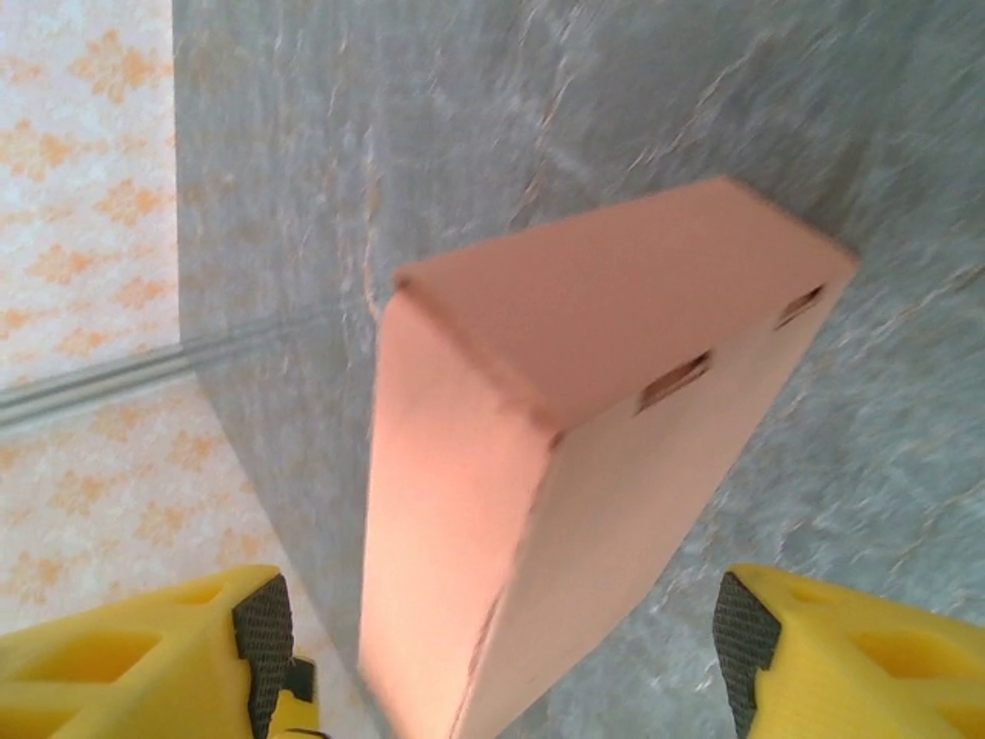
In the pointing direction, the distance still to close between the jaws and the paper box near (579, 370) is 0.011 meters.
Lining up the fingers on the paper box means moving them 0.012 meters right and 0.033 meters up.
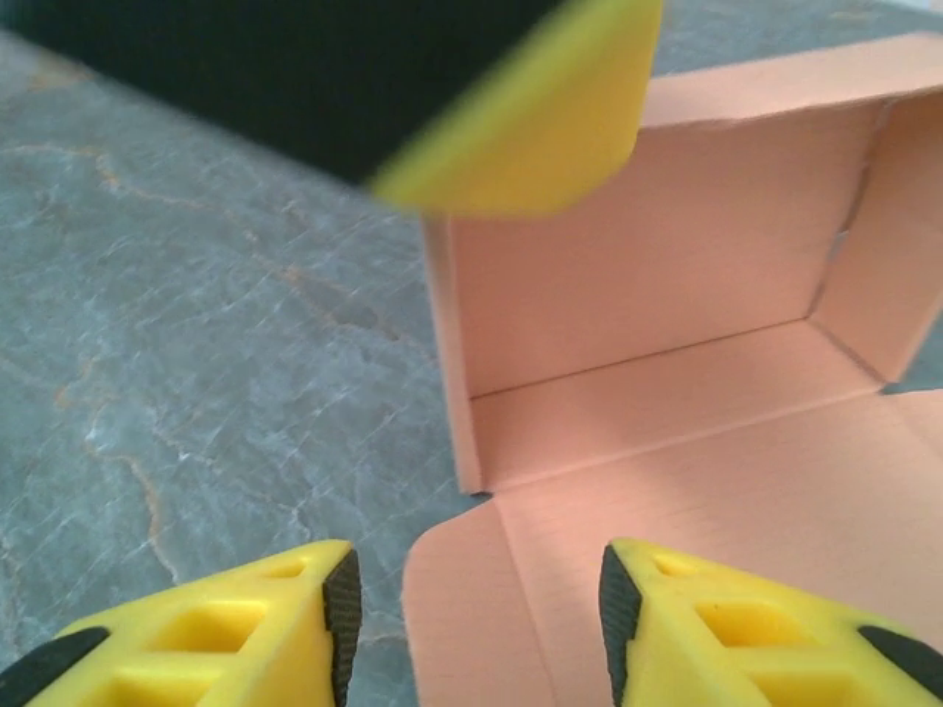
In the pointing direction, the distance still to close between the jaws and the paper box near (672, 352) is 0.127 meters.
